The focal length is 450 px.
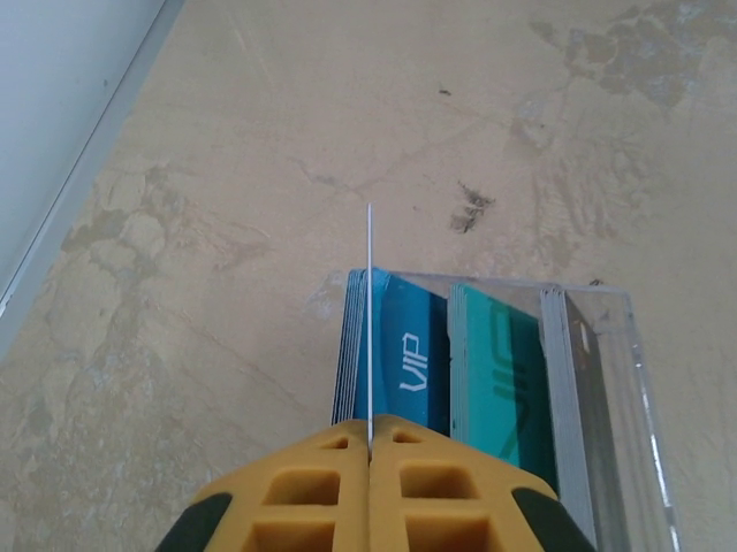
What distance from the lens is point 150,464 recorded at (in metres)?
0.218

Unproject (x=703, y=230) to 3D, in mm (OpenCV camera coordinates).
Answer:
(170, -21, 223)

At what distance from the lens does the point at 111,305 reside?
0.882 feet

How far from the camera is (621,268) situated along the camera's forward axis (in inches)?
8.71

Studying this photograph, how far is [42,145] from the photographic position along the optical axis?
0.390 metres

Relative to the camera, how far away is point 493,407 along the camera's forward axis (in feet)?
0.495

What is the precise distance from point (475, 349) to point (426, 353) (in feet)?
0.056

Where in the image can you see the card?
(369, 312)

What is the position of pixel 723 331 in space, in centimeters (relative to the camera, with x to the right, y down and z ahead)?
(16.1, 2.6, 19.8)

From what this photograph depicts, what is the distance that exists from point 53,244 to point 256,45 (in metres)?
0.219

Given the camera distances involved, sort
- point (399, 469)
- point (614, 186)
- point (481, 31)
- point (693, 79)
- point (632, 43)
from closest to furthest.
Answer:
point (399, 469) → point (614, 186) → point (693, 79) → point (632, 43) → point (481, 31)

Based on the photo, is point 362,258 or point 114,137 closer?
point 362,258

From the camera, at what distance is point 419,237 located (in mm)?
251

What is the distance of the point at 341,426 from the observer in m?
0.086

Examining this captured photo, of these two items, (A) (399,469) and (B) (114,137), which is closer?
(A) (399,469)

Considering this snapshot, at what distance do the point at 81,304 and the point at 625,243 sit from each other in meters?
0.313

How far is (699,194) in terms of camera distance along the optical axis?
23.2cm

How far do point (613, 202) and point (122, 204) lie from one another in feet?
1.014
